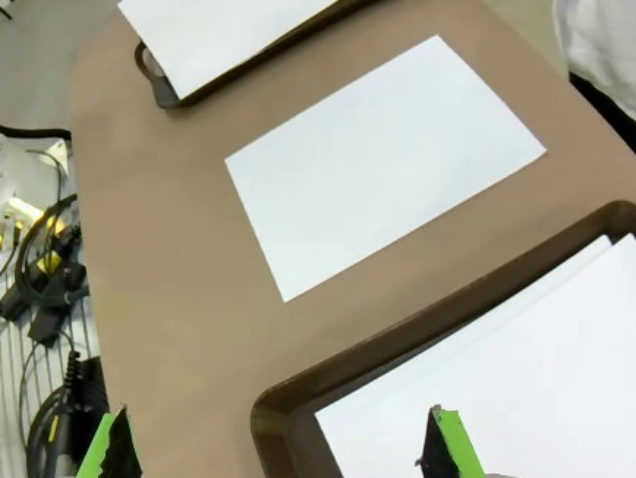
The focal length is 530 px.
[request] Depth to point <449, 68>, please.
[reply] ~56.9 centimeters
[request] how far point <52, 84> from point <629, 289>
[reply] ~304.9 centimeters
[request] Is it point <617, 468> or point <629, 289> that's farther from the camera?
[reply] point <629, 289>
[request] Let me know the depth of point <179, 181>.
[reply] ~63.5 centimeters
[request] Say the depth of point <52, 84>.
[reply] ~268.6 centimeters
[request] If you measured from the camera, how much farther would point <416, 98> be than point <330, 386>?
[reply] ~12.2 centimeters
